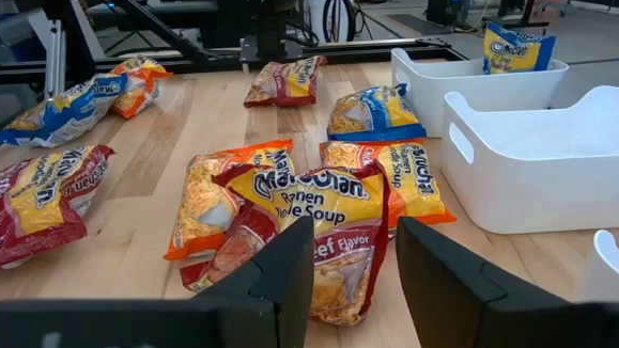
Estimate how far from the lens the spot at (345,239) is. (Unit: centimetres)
21.8 centimetres
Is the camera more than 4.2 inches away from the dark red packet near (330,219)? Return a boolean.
true
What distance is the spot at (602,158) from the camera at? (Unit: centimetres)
24.5 centimetres
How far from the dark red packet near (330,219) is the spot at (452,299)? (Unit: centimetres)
15.5 centimetres
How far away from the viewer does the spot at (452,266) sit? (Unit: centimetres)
7.0 centimetres
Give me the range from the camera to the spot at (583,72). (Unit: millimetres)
2783 millimetres
